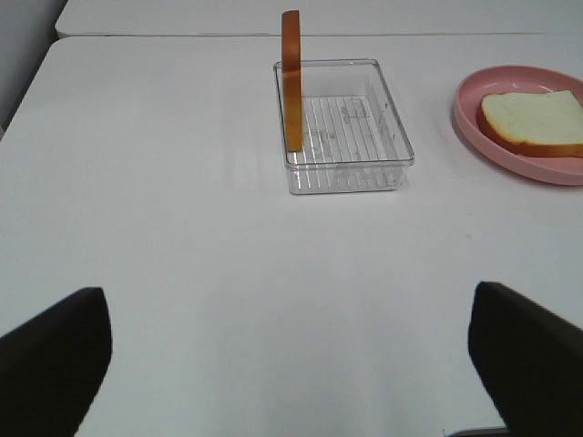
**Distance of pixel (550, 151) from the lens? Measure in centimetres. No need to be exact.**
51 centimetres

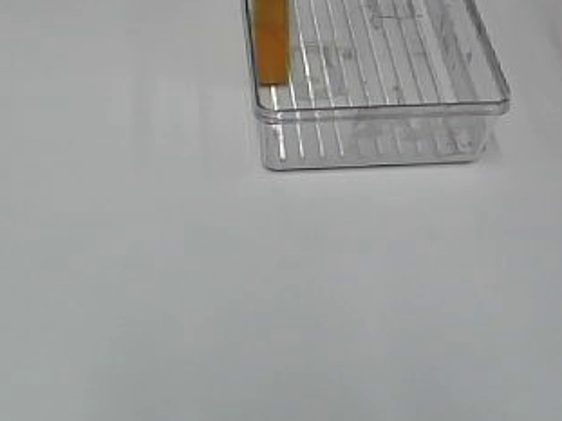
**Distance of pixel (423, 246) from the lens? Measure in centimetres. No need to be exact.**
45 centimetres

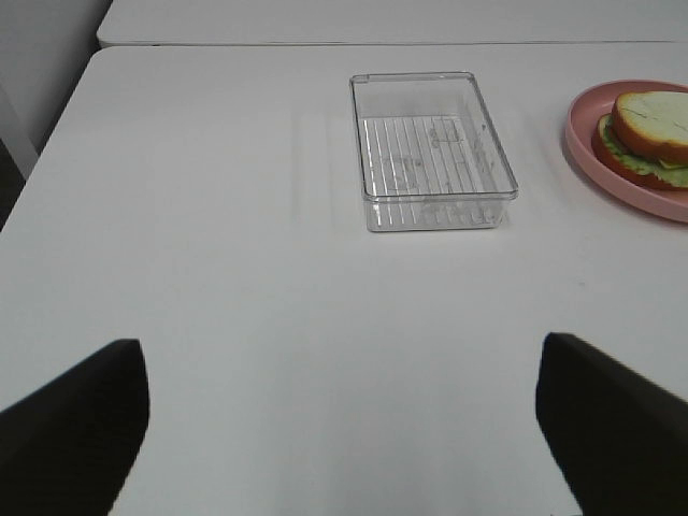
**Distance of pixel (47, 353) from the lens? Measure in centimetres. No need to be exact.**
39 centimetres

